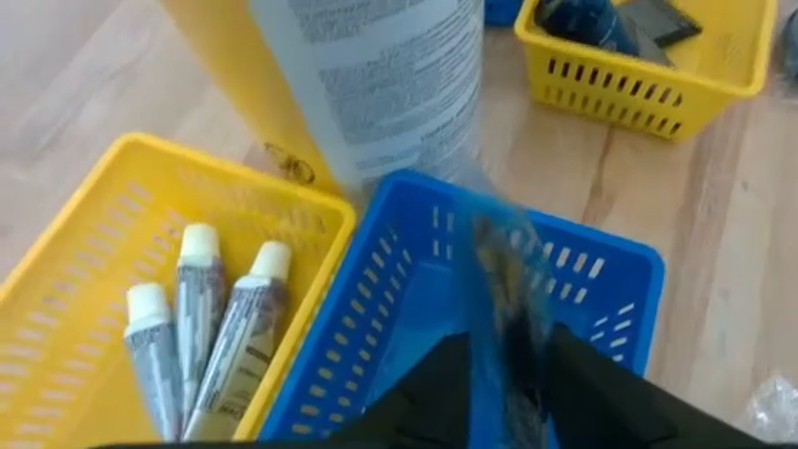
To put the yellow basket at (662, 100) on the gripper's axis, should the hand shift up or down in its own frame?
up
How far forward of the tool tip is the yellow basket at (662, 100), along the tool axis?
14.1 centimetres
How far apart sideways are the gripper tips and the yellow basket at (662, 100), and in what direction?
right by 8.7 centimetres
